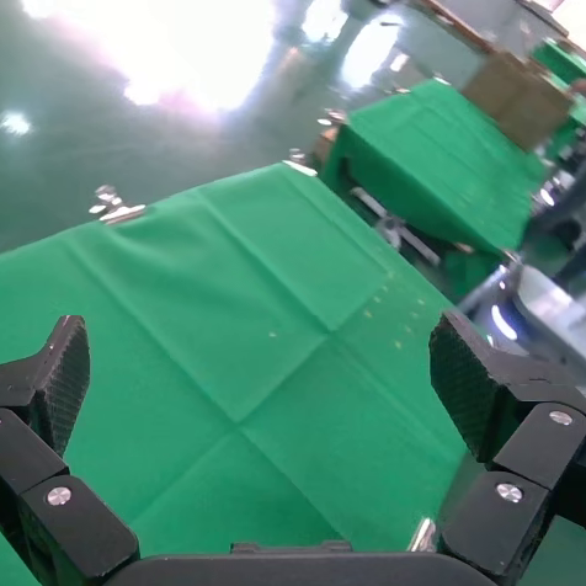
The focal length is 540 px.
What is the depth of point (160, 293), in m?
0.711
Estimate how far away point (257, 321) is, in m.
0.770
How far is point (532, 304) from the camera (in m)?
2.158
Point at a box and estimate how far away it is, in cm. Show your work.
Position in the image: (512, 91)
Edge pixels: (484, 64), (554, 130)
Span in pixels = sqrt((554 - 484)**2 + (130 - 64)**2) = 96 px
Real span ~ 39.1 cm
Distance = focal length * real span / span in pixels = 540 * 39.1 / 96 = 219.9 cm
